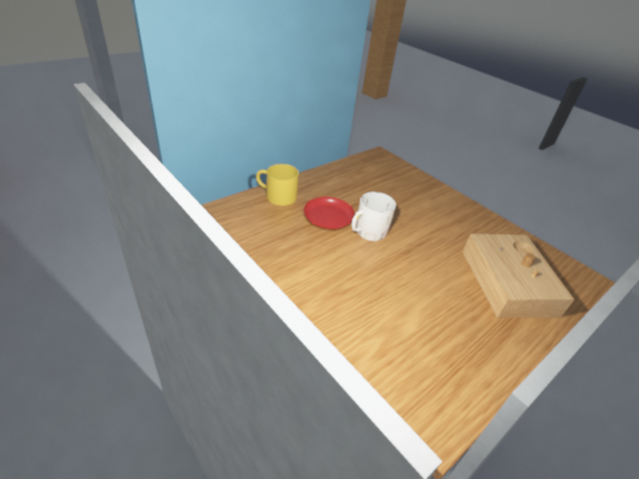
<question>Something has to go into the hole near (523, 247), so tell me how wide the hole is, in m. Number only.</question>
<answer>0.050</answer>
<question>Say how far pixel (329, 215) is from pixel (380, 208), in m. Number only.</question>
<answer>0.141</answer>
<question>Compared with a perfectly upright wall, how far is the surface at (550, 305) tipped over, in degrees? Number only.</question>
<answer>0</answer>
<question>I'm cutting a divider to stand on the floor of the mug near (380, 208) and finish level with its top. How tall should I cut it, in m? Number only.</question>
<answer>0.092</answer>
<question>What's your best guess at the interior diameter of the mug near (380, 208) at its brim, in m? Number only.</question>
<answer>0.085</answer>
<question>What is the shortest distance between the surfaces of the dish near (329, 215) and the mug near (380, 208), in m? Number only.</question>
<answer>0.011</answer>
